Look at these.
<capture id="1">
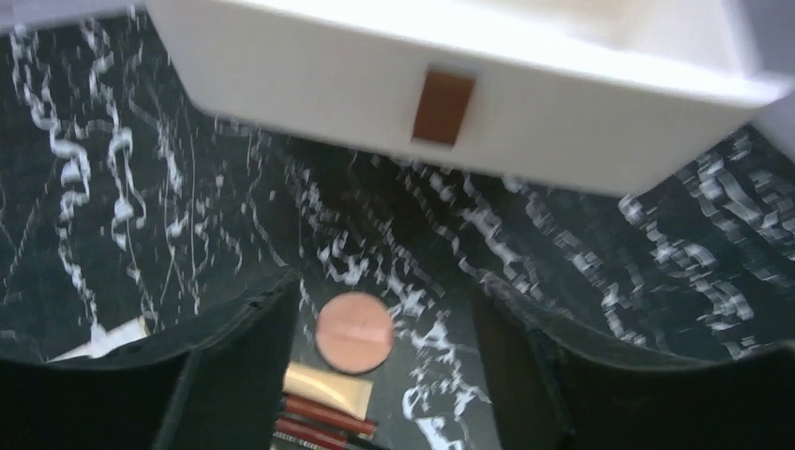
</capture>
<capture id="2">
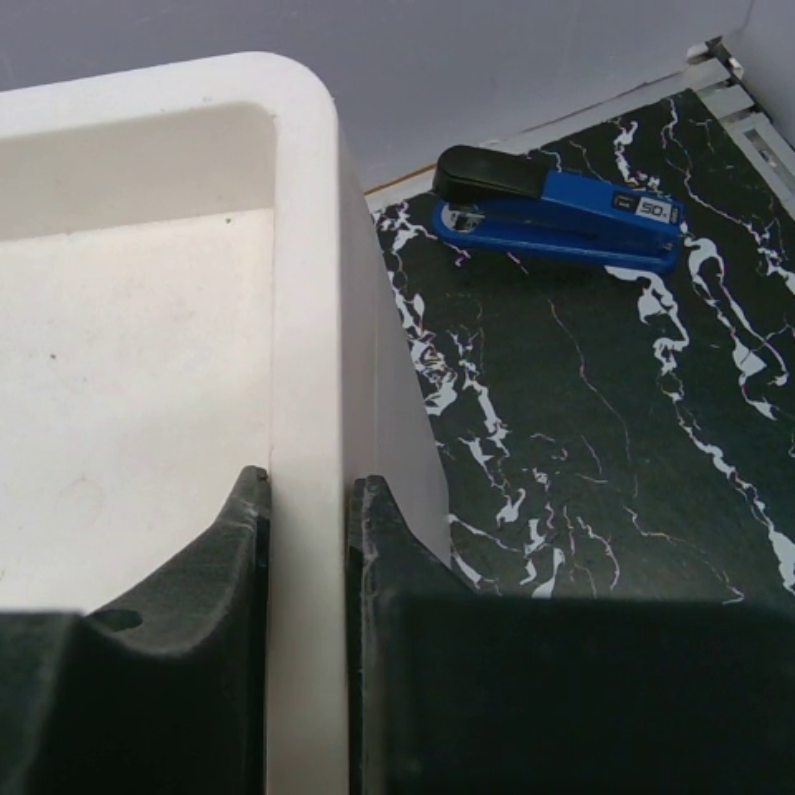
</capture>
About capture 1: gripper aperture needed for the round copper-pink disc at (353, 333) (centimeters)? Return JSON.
{"result_cm": 5.9}
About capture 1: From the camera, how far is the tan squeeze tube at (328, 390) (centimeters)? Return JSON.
{"result_cm": 28.5}
